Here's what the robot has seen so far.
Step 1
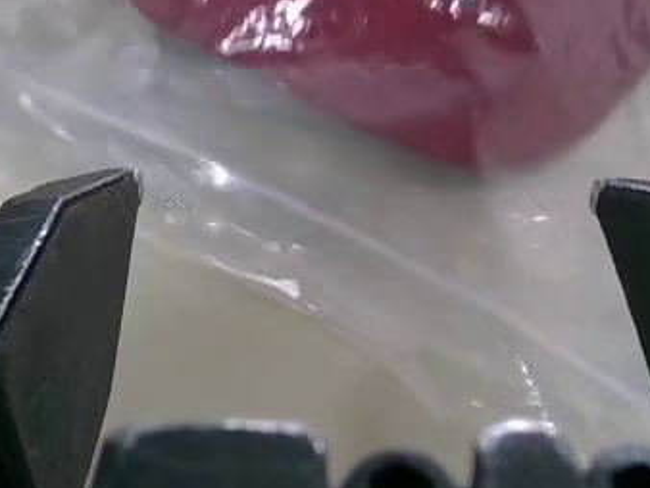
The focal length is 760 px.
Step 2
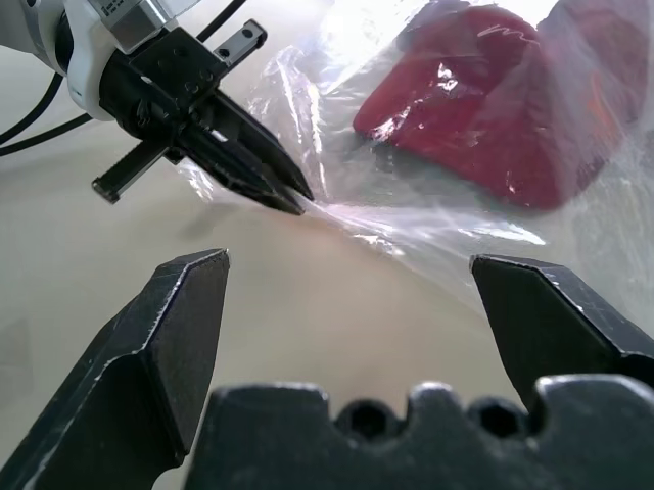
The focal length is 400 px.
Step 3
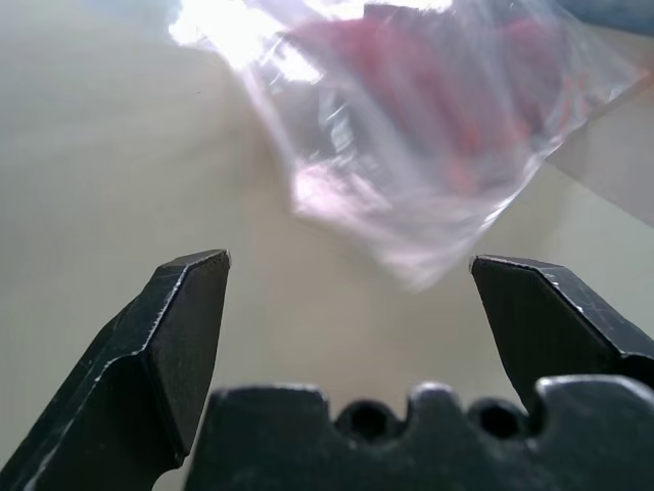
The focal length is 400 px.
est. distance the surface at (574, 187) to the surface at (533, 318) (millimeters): 189
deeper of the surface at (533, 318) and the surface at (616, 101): surface at (616, 101)
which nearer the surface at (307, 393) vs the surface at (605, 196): surface at (307, 393)
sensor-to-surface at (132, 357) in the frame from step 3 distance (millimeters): 58
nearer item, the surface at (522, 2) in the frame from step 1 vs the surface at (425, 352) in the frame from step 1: surface at (425, 352) in the frame from step 1
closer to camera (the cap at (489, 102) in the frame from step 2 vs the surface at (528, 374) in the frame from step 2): surface at (528, 374) in the frame from step 2
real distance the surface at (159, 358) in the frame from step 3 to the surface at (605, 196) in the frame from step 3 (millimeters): 248
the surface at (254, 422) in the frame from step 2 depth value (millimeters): 49
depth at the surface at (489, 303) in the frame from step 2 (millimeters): 92
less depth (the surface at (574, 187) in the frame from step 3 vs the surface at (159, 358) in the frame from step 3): surface at (159, 358) in the frame from step 3
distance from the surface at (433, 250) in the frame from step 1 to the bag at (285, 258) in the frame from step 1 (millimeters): 33
